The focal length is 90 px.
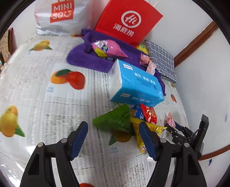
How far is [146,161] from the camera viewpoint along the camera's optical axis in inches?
6.59

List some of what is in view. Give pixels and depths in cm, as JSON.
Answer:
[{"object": "green packet", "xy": [115, 119], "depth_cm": 13.3}]

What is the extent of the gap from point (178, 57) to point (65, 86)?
83.7 cm

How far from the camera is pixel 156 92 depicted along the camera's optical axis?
0.21m

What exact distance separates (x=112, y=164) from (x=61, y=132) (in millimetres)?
110

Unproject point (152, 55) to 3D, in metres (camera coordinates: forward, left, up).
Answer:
(0.400, -0.208, 0.237)

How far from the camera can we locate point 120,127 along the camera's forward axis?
0.476ft

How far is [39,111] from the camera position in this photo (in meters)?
0.12

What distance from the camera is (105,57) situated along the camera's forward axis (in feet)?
0.73

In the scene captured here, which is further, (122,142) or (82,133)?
(122,142)

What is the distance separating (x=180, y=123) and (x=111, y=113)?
0.41m

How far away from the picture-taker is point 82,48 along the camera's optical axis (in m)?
0.19

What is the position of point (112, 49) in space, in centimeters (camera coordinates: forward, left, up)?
(21.2, 0.3, 13.5)

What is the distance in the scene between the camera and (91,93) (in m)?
0.19

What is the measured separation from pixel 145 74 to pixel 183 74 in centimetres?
62.8

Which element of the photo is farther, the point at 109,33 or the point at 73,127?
the point at 109,33

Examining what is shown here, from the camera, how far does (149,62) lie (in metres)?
0.31

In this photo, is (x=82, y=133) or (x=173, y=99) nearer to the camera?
(x=82, y=133)
